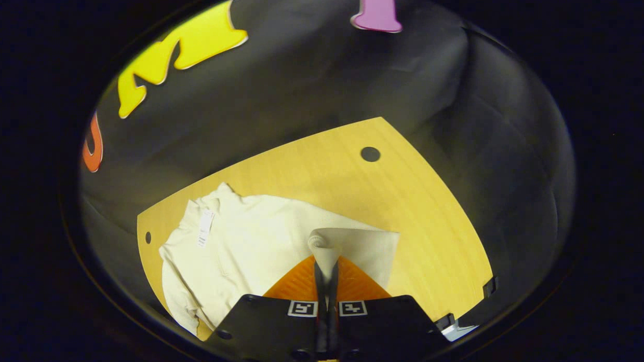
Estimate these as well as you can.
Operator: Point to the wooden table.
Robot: (x=357, y=192)
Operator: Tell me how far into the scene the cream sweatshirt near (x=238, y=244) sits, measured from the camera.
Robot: 321 mm.
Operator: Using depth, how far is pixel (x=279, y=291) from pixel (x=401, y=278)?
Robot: 291 mm.
